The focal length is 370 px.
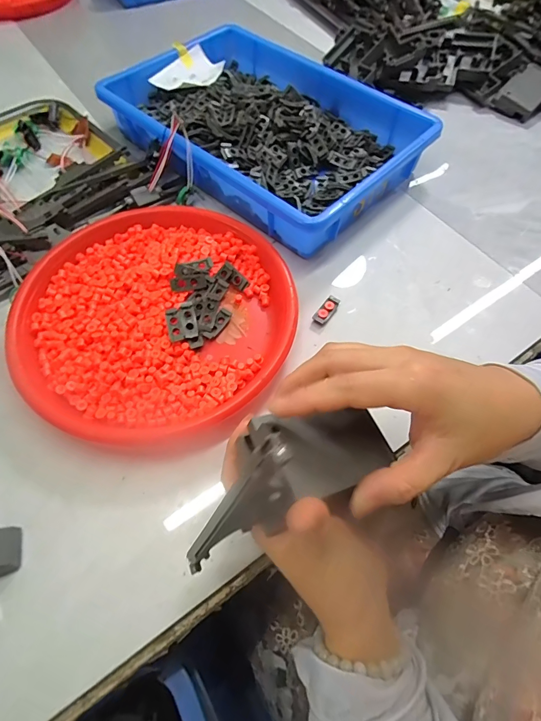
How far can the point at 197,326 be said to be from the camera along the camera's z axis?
0.354 m

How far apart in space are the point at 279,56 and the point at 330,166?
206 millimetres

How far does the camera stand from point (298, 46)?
68.1 centimetres

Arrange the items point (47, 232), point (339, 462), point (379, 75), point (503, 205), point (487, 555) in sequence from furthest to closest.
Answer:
point (379, 75), point (503, 205), point (47, 232), point (487, 555), point (339, 462)

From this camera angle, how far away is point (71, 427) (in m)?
0.287

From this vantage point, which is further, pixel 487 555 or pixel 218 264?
pixel 218 264

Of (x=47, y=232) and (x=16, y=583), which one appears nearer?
(x=16, y=583)

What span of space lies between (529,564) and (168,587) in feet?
0.830

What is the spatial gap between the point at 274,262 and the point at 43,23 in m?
0.718

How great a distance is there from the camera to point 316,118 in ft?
1.609

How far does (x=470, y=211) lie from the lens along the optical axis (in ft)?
1.497

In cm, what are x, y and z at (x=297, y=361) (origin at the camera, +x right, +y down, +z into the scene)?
(2.6, 0.1, 35.6)

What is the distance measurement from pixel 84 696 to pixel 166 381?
0.724 feet

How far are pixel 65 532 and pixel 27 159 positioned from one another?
0.456 m

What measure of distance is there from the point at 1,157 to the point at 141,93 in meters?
0.202

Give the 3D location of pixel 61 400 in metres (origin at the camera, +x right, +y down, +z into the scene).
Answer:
(-0.178, 0.034, 0.315)

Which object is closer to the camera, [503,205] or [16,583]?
[16,583]

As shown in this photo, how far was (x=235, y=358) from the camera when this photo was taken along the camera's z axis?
1.129 feet

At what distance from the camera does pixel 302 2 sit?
0.718m

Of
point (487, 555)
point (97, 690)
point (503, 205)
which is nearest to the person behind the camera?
point (97, 690)

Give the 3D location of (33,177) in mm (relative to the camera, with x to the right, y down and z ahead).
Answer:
(-299, -231, 466)

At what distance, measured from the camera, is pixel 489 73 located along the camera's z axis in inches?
21.72

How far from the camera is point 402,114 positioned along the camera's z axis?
0.462m
